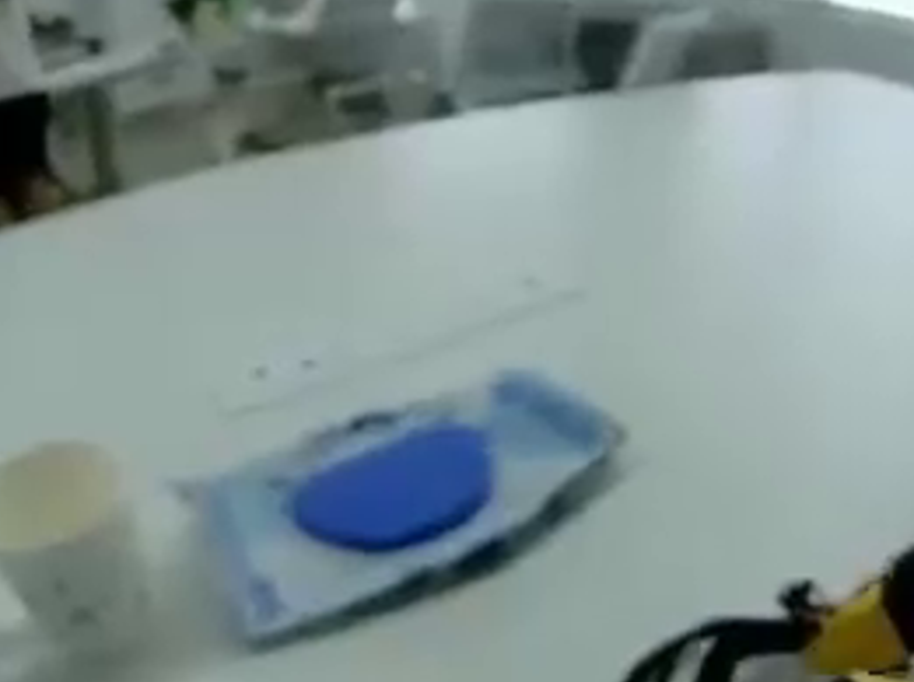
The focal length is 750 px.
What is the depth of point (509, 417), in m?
0.40
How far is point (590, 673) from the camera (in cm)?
27.2
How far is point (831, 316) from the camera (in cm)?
49.9
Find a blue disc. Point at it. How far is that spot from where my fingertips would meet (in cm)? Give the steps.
Where the fingertips would meet: at (378, 662), depth ≈ 12.4 cm
Blue disc: at (390, 498), depth ≈ 35.9 cm
Forward = object depth - fingertip depth = 35.9 - 12.4 = 23.5 cm
Right of the fingertips ≈ 0.1 cm
Down from the fingertips ≈ 0.9 cm
Straight-line distance = √(forward² + right² + down²) = √(23.5² + 0.1² + 0.9²) = 23.5 cm
